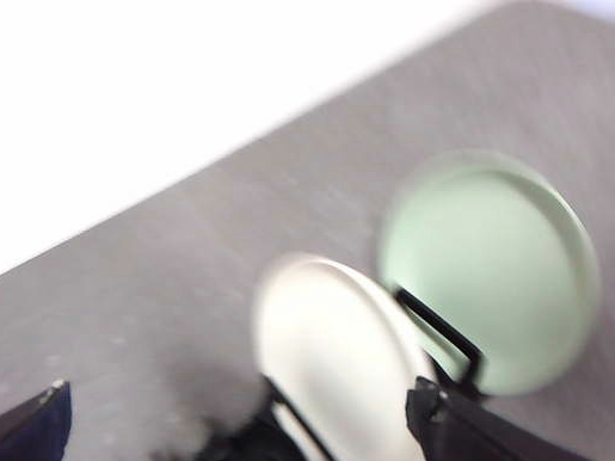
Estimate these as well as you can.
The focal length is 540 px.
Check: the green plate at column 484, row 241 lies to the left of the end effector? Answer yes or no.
No.
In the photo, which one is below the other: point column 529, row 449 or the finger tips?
Point column 529, row 449 appears below the finger tips in the photo.
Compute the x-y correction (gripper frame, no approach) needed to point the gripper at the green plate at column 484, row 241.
Go 0.225 meters to the right and 0.066 meters down.
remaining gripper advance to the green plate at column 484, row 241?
0.374 meters along the approach axis.
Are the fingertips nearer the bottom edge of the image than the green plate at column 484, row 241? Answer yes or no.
Yes.
